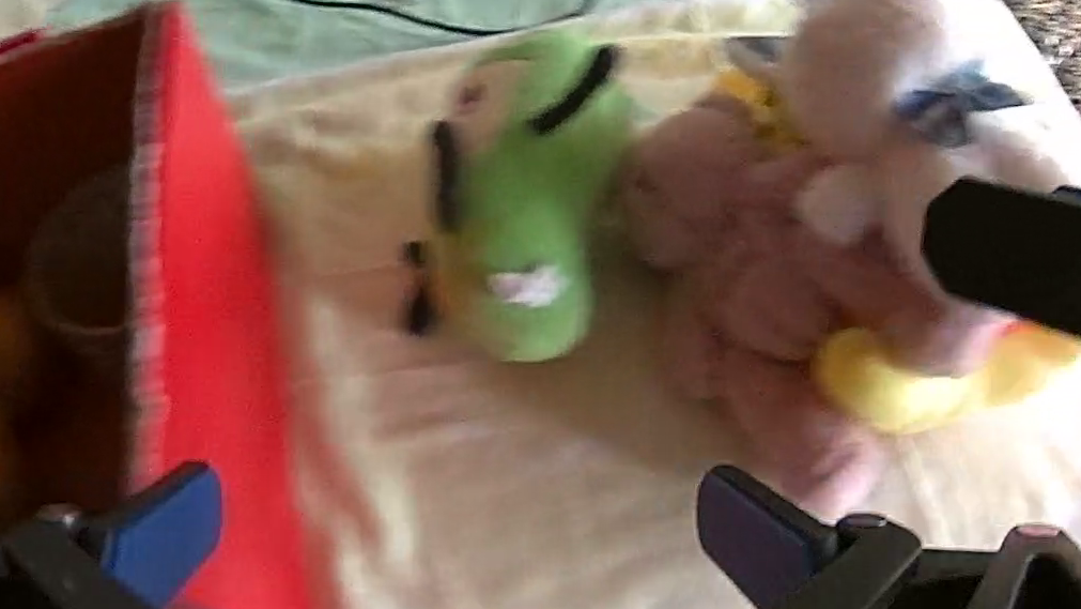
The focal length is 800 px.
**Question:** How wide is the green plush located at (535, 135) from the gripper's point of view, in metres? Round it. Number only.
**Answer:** 0.06

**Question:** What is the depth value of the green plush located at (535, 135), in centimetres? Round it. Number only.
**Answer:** 27

